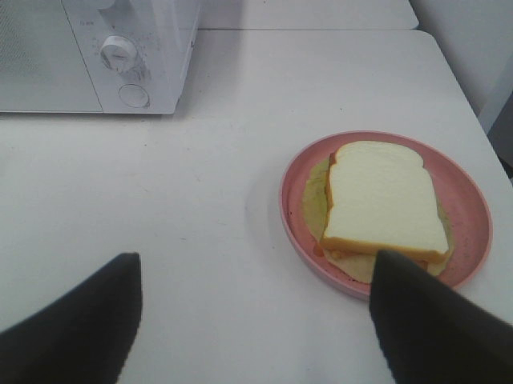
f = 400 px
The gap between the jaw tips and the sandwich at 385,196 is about 0.29 metres.
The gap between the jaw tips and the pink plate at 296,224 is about 0.29 metres.
